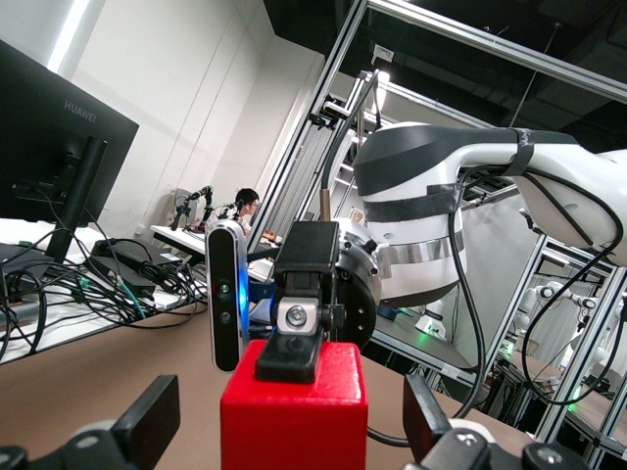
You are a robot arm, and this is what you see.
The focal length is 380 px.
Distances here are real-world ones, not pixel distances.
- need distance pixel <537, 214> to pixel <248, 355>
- Approximately 17.6 inches.
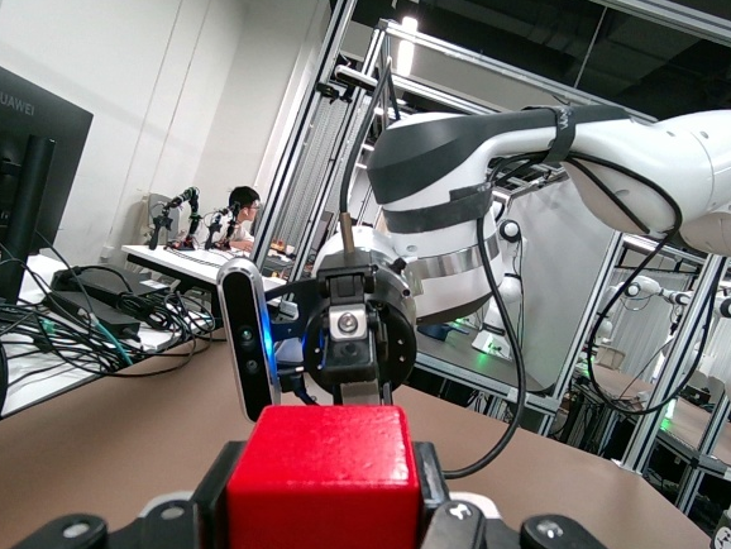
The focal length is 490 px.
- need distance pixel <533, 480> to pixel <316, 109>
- Approximately 44.5 inches.
